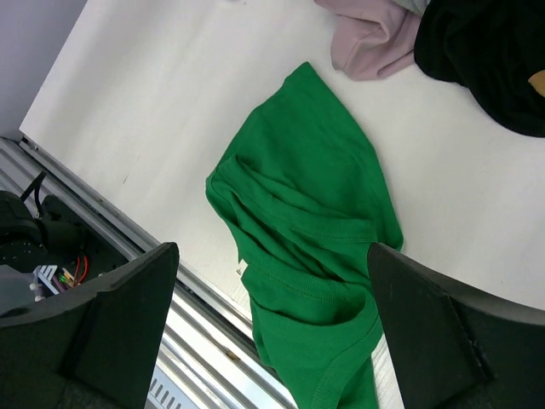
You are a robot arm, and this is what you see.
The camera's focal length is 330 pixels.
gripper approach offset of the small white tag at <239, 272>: 10.3 cm.
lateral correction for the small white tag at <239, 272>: Left: 3.8 cm.
